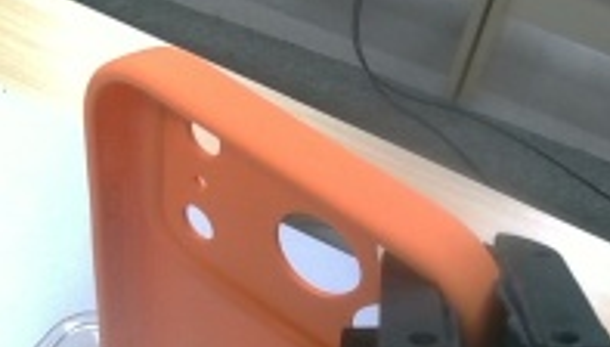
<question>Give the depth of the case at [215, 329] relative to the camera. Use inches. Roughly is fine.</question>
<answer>5 inches.</answer>
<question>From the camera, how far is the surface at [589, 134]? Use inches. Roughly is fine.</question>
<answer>61 inches.</answer>
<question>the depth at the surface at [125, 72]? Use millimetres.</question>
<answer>97 millimetres.</answer>
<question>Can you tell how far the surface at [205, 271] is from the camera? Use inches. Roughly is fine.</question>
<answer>5 inches.</answer>
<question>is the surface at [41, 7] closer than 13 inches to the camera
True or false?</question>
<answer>False.</answer>
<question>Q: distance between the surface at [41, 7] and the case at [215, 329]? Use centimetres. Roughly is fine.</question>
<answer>35 centimetres.</answer>
